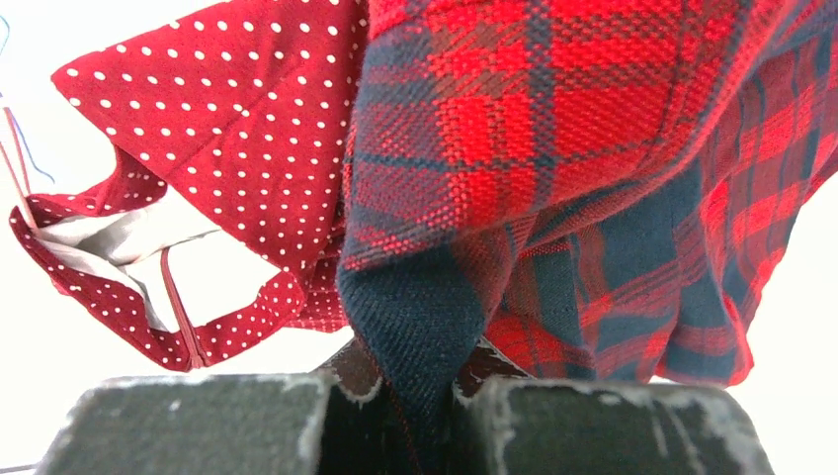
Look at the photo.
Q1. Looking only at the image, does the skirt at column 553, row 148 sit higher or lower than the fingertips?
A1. higher

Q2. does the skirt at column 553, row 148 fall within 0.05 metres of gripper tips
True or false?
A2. false

